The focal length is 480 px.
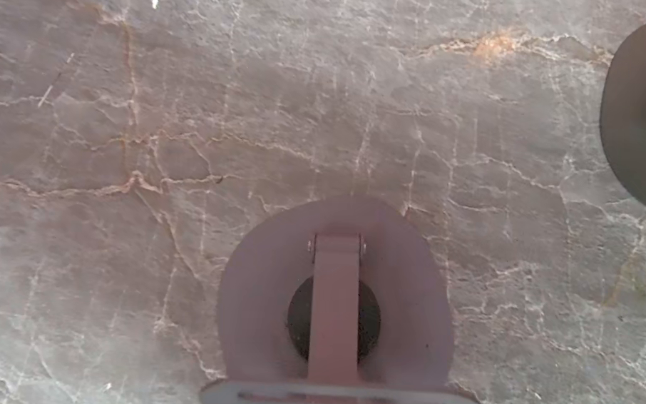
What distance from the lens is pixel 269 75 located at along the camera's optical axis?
0.197 metres

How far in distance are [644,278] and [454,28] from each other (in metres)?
0.114

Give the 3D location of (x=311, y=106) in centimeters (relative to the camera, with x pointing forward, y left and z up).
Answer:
(19.3, 0.4, 3.5)

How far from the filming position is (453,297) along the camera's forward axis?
17.5 centimetres

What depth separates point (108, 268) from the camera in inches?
7.15

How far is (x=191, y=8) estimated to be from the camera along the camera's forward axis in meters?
0.205

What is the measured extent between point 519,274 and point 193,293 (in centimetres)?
12.0

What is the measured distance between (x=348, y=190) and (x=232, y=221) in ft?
0.149

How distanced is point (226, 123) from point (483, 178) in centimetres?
10.2

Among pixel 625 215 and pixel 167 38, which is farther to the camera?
pixel 167 38

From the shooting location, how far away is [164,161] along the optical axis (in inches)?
7.49

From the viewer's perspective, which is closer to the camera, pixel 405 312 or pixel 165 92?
pixel 405 312

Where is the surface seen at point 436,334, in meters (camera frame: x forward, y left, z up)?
(0.172, -0.041, -0.045)

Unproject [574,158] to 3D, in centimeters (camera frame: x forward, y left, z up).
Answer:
(18.4, -9.7, 1.5)

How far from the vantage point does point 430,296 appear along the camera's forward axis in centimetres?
17.5

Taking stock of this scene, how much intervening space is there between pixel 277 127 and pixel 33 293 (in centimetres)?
10.8

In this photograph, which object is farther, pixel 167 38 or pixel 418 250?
pixel 167 38

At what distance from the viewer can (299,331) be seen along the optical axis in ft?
0.570

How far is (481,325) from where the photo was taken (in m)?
0.172

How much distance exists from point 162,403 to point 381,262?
0.091m

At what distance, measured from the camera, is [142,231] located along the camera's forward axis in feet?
0.604
